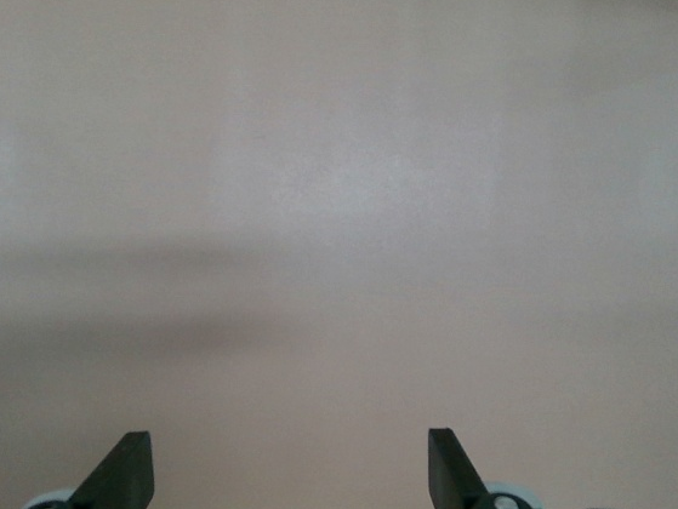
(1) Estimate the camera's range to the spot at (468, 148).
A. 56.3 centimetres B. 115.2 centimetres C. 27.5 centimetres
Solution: A.
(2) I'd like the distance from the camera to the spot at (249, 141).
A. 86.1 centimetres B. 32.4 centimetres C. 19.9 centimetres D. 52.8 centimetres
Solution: D.
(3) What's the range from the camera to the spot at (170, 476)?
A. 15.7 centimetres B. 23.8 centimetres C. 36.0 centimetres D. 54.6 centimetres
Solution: D.
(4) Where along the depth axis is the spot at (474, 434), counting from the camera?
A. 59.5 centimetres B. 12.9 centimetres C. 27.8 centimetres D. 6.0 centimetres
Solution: A.
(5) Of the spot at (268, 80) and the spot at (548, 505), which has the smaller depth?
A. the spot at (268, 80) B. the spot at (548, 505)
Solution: A.
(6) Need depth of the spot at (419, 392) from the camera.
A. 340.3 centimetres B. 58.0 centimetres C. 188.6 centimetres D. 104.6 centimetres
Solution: B.
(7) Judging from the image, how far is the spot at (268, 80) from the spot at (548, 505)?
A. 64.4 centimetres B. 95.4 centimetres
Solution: A.
